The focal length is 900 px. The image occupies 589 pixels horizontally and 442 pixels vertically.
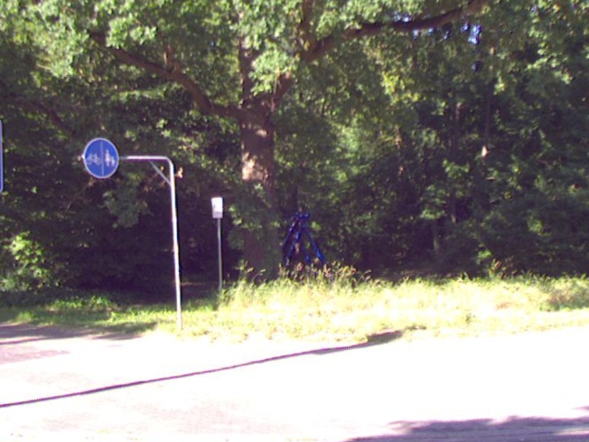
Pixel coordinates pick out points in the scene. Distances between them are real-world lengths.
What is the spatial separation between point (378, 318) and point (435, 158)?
78.0 ft

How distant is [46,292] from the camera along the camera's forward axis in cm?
2204

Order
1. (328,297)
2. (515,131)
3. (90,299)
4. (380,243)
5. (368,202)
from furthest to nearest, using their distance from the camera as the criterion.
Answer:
(380,243)
(368,202)
(515,131)
(90,299)
(328,297)

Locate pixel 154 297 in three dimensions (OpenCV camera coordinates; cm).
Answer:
(-398, 212, 2514)

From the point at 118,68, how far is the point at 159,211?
4.02 meters

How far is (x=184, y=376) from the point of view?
11.0 metres

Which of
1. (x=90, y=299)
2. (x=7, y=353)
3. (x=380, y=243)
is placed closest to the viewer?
(x=7, y=353)

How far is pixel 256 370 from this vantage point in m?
11.5

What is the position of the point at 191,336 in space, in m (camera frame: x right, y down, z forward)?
(-1.66, 1.79, 14.26)

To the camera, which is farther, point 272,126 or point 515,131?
point 515,131

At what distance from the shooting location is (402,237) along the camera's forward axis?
4318cm

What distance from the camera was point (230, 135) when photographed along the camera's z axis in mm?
24986

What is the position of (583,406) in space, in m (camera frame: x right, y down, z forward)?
(2.83, 1.78, 9.06)

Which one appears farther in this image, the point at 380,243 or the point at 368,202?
the point at 380,243

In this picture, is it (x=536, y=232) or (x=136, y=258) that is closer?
(x=136, y=258)

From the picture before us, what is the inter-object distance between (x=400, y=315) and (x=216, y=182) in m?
7.50

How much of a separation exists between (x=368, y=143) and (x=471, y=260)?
15543mm

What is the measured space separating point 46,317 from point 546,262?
15887 mm

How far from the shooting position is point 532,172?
3261cm

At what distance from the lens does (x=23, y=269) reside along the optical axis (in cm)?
2223

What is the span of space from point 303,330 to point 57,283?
1044 cm

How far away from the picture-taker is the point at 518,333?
1451 cm

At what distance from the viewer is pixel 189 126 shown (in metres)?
23.2
